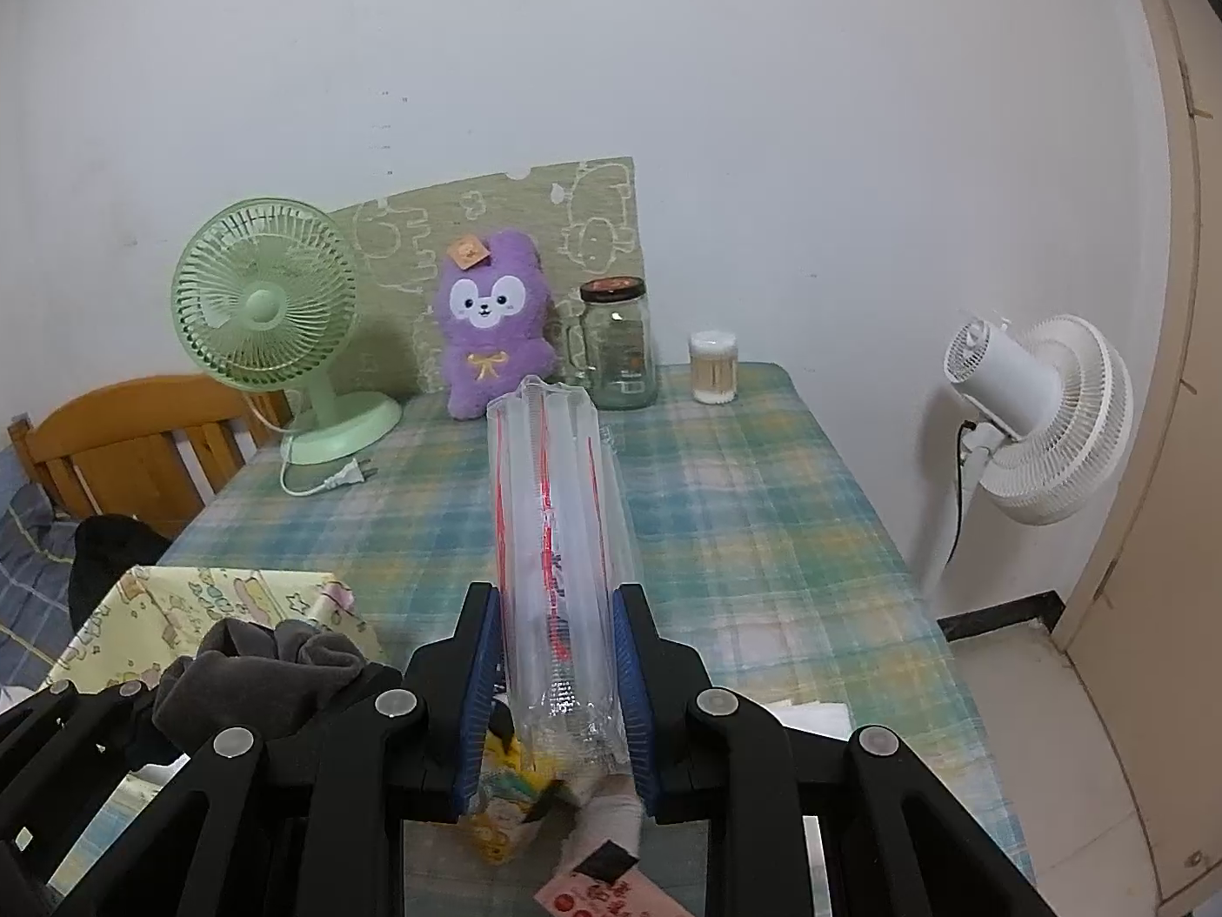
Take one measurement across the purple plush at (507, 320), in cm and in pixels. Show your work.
Real size ≈ 12.4 cm
Edge pixels: (441, 329), (546, 316)
Apparent size = √((546 - 441)² + (329 - 316)²) = 106 px
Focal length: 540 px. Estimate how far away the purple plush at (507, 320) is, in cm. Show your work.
Distance = focal length × real size / apparent size = 540 × 12.4 / 106 = 63.2 cm
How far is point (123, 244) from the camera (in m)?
0.626
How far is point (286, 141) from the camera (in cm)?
55.7
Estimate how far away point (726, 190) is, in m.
0.566
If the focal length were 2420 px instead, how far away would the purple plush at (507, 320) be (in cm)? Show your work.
Distance = focal length × real size / apparent size = 2420 × 12.4 / 106 = 283.1 cm
